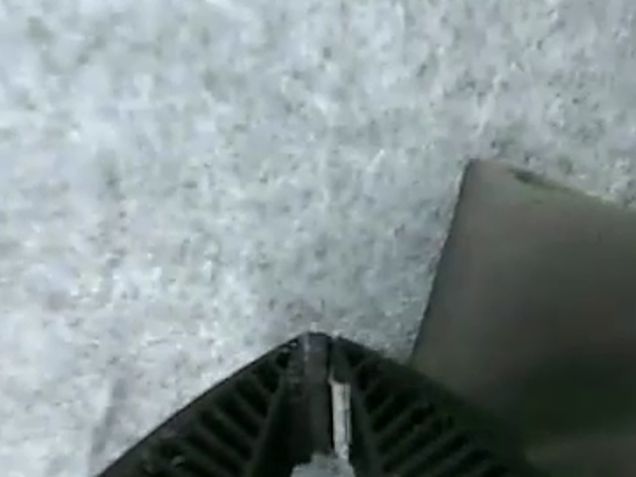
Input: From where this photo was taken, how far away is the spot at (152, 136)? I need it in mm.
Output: 109 millimeters
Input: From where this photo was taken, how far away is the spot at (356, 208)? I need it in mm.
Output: 113 millimeters
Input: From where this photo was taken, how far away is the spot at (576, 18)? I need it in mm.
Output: 108 millimeters
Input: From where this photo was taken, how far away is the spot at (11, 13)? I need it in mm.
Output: 103 millimeters
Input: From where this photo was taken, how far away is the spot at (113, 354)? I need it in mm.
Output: 116 millimeters
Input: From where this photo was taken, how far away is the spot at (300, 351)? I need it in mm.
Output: 116 millimeters
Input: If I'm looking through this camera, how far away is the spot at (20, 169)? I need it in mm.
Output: 108 millimeters
